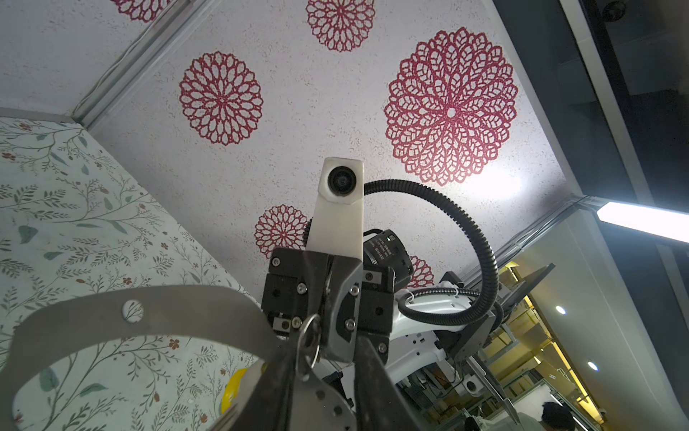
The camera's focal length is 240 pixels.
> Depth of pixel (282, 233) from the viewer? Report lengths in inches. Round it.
about 28 inches
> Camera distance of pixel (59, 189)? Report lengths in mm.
about 409 millimetres
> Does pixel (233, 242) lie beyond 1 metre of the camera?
nope
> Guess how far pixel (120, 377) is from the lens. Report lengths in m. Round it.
about 0.32 metres
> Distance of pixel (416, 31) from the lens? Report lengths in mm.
about 623 millimetres
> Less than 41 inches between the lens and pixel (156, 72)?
yep
